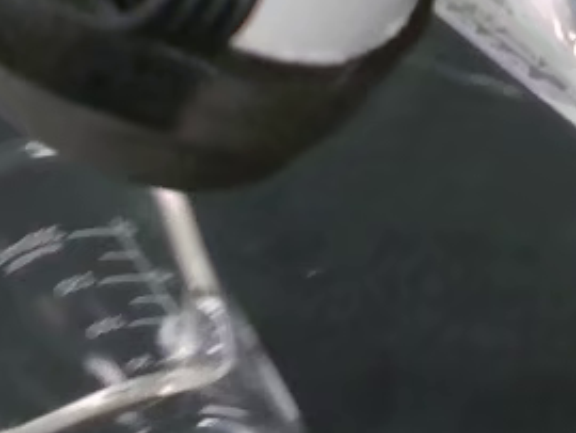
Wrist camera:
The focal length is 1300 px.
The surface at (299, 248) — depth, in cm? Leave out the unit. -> 34.9
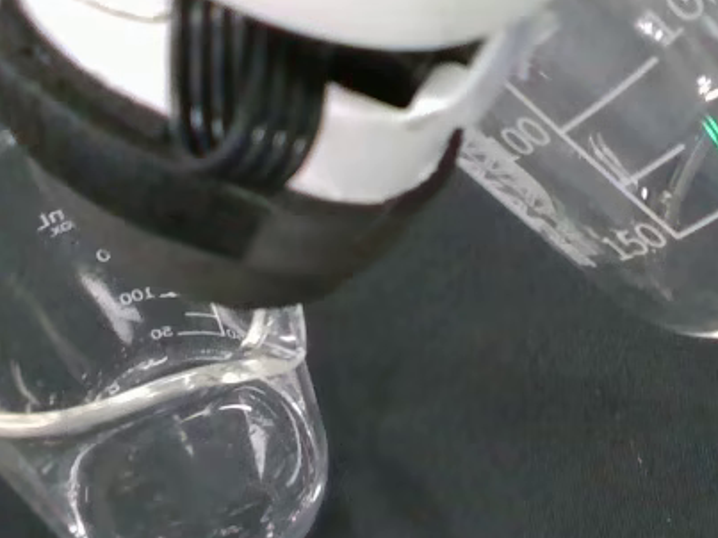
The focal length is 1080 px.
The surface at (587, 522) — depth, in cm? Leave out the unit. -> 25.4
